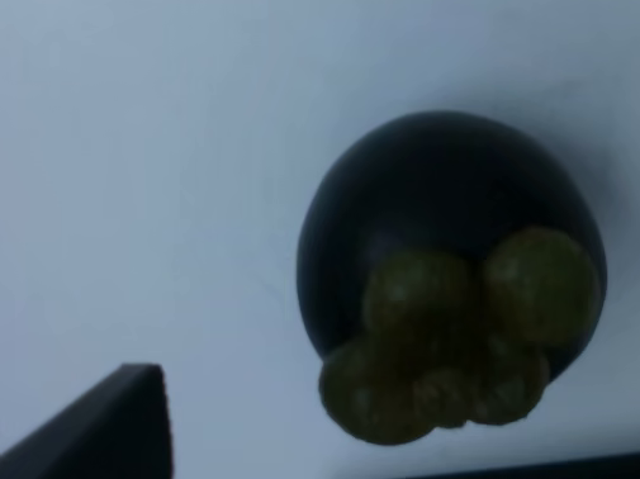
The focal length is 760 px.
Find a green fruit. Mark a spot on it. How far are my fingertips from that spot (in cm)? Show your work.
Where the fingertips would meet: at (434, 401), depth: about 12.0 cm
Green fruit: at (541, 287), depth: about 12.5 cm
Forward = object depth - fingertip depth = 12.5 - 12.0 = 0.5 cm
Right of the fingertips: about 1.8 cm
Down from the fingertips: about -1.7 cm
Straight-line distance = sqrt(forward^2 + right^2 + down^2) = sqrt(0.5^2 + 1.8^2 + (-1.7)^2) = 2.5 cm
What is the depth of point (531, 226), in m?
0.135
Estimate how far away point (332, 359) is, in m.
0.135
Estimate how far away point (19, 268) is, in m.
0.205
